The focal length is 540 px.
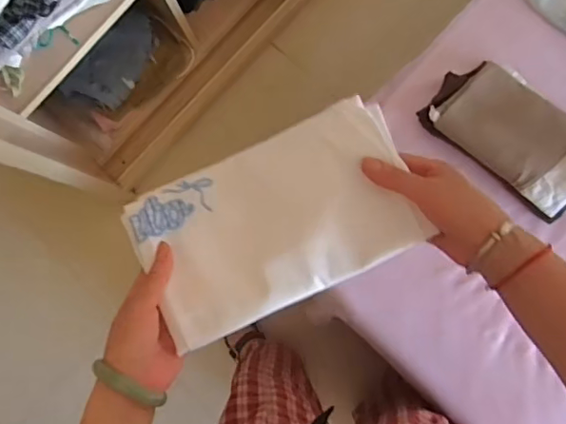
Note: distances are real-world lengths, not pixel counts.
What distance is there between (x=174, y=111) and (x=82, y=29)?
0.393m

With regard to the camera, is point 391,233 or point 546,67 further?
point 546,67

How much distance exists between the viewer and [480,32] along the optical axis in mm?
913

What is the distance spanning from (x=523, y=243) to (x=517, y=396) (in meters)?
0.521

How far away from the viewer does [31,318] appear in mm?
1438

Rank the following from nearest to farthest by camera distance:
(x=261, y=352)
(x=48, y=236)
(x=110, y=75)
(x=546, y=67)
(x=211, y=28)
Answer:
(x=546, y=67), (x=261, y=352), (x=110, y=75), (x=211, y=28), (x=48, y=236)

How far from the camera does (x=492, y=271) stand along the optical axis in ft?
1.403

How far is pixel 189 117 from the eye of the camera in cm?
135.9

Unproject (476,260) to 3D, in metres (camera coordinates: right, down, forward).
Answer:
(0.149, 0.037, 0.432)

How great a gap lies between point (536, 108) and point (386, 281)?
34.6 centimetres

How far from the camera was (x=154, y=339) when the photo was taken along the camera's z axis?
0.444 meters

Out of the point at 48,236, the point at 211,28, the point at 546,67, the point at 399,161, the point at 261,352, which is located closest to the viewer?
the point at 399,161

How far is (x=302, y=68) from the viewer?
4.617 ft

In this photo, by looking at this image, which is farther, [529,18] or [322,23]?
[322,23]

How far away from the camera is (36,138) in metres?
1.018

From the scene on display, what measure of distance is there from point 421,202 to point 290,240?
4.46 inches

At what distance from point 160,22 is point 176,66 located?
0.373 feet

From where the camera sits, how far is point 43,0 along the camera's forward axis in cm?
87.4

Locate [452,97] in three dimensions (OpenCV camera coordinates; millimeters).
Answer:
(265, -180, 872)

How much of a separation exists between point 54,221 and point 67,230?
4.0 centimetres

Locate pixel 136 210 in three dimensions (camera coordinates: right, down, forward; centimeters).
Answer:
(-13.3, -0.1, 48.3)

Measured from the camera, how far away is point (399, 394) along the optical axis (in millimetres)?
1108

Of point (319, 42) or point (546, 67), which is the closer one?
point (546, 67)
